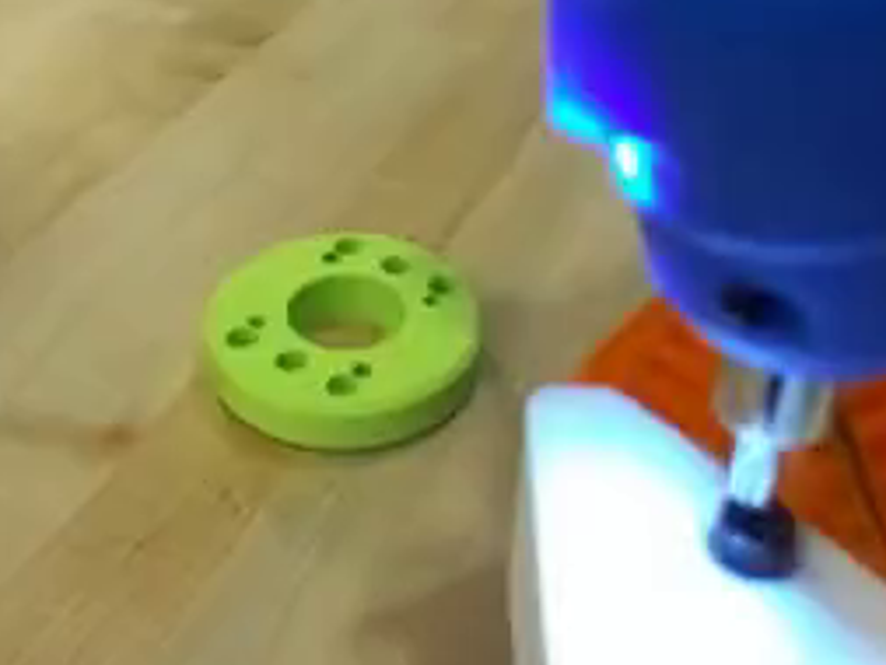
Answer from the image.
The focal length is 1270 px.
Q1. teleop here, will the green disc @ (337,320) fit between the pads at 0.2 metres open? (yes/no)
A1. Yes.

Q2. What's the depth to the green disc @ (337,320)?
A2. About 0.425 metres.

